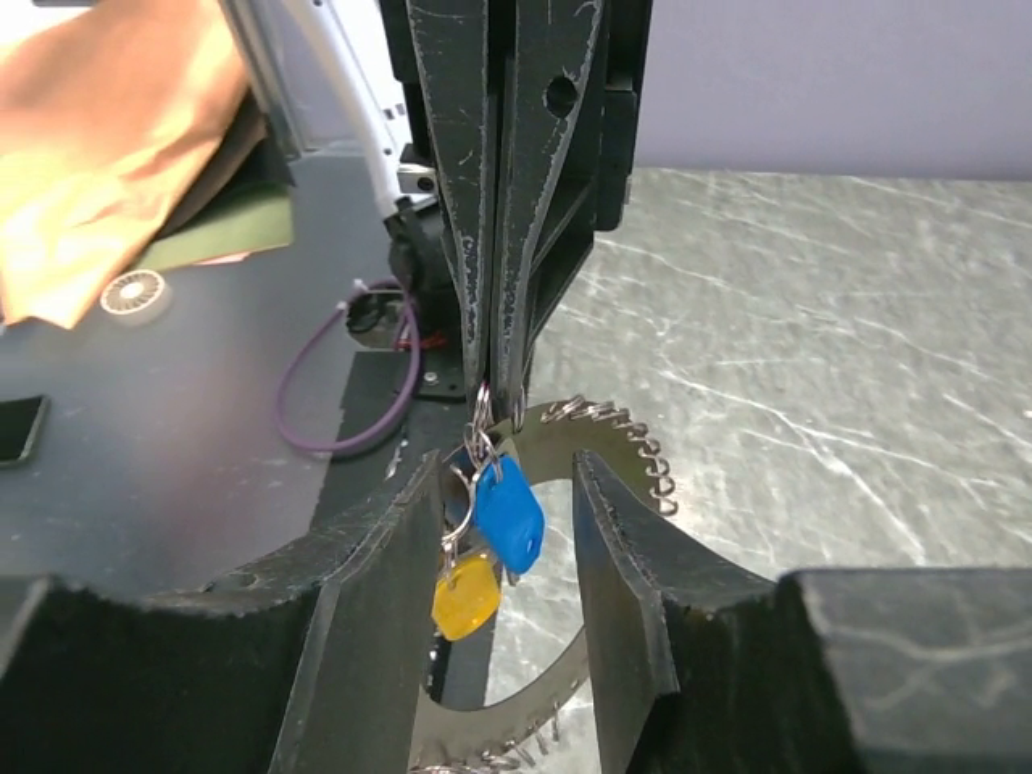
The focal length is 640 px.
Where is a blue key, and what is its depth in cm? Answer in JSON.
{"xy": [507, 508], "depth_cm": 17.6}
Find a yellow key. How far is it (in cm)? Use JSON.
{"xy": [468, 595], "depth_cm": 18.3}
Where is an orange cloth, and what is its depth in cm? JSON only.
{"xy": [120, 100], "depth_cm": 75.6}
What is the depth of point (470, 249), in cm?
16.1
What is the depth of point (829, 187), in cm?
72.3
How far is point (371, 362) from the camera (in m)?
0.591
